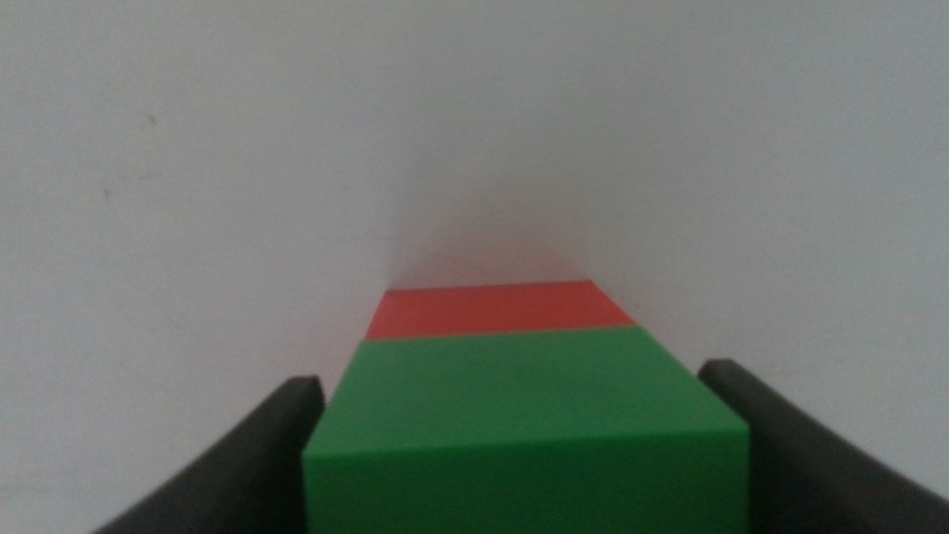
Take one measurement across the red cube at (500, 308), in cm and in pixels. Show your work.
Real size ≈ 5.0 cm
Edge pixels: (376, 315), (615, 303)
Apparent size = √((615 - 376)² + (315 - 303)²) = 239 px
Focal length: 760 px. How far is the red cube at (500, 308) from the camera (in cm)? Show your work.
Distance from the camera = focal length × real size / apparent size = 760 × 5.0 / 239 = 15.9 cm
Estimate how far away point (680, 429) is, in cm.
9.0
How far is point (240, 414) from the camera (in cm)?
17.8
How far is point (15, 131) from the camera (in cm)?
17.1
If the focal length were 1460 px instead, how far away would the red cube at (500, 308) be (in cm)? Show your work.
Distance from the camera = focal length × real size / apparent size = 1460 × 5.0 / 239 = 30.5 cm
